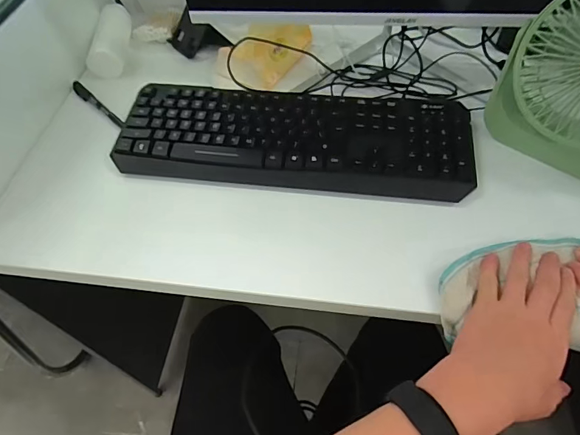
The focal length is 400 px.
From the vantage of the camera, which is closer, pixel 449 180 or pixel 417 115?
pixel 449 180

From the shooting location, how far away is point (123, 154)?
49.7 cm

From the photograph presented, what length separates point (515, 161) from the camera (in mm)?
489

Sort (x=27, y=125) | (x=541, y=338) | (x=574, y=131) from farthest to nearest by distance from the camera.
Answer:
(x=27, y=125) > (x=574, y=131) > (x=541, y=338)

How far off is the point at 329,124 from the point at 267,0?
0.317 meters

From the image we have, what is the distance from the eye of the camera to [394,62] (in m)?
0.578

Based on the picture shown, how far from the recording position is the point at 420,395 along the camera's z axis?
298mm

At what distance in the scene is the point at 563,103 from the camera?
17.79 inches

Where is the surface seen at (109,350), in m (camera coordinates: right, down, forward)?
(-0.328, 0.243, 0.735)

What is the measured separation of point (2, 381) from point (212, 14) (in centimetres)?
105.2

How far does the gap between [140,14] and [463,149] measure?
22.74 inches

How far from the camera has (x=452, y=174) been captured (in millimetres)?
460

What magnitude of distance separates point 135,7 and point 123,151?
33.0 cm

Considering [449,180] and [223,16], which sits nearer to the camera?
[449,180]

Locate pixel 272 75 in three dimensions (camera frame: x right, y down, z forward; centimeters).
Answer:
(-2.6, -20.7, 58.6)

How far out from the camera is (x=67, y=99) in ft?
1.887

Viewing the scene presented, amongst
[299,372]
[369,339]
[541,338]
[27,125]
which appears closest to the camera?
[541,338]

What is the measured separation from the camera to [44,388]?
105.1cm

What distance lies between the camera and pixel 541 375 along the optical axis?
0.324 m

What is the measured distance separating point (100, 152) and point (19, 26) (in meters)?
0.177

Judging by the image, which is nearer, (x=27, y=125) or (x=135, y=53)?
(x=27, y=125)

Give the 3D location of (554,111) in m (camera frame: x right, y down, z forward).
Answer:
(0.301, -0.121, 0.459)

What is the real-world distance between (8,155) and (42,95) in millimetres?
98
